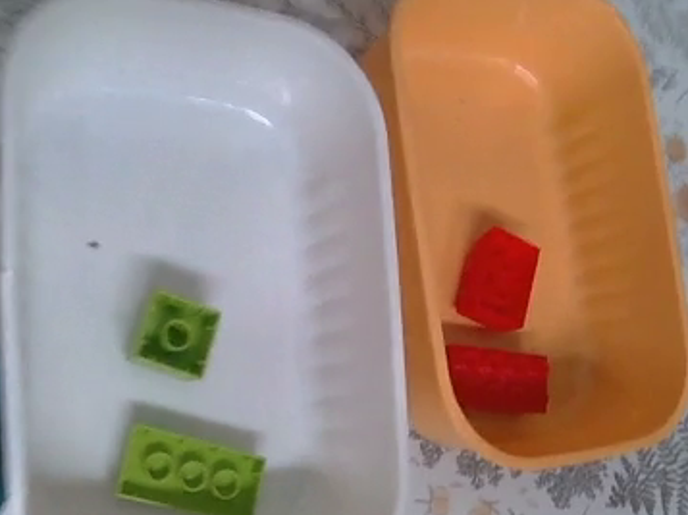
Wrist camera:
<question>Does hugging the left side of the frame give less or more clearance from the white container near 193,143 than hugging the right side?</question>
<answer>Less</answer>
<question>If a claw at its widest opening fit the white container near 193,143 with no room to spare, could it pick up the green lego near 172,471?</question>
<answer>Yes</answer>
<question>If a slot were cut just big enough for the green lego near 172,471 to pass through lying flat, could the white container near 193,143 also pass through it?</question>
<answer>No</answer>
